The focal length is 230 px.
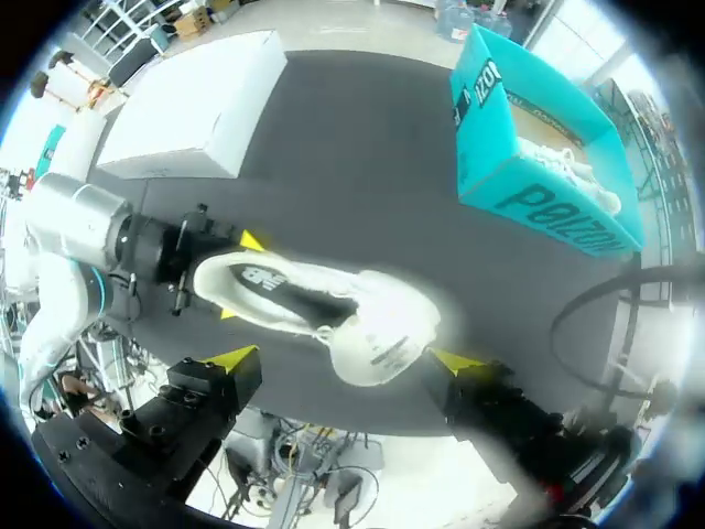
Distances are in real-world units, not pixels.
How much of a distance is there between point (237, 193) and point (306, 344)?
25.2 centimetres

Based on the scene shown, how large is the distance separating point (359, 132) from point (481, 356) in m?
0.400

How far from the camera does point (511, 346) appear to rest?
0.986ft

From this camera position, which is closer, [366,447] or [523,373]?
[523,373]

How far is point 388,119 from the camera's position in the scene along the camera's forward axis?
0.318m

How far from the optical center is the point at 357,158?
31.8cm

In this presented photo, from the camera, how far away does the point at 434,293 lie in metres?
0.309

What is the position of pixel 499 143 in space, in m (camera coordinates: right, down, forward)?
(0.163, -0.129, 0.181)

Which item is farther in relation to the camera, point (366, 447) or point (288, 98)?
point (366, 447)

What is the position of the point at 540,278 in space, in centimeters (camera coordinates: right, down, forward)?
(34.1, 2.2, 30.0)

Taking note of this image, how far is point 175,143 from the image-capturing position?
0.744 ft

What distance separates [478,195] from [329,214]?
21.0 cm

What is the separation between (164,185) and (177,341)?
0.976ft

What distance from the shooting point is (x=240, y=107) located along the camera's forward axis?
10.47 inches

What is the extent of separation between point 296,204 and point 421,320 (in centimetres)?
22.6

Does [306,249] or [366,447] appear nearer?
[306,249]

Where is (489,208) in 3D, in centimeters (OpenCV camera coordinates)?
(21.8, -8.6, 29.6)

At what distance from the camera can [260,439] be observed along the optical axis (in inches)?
29.94

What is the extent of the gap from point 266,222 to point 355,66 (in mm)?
346

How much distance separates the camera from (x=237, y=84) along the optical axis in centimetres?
23.3

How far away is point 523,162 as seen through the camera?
0.160 meters
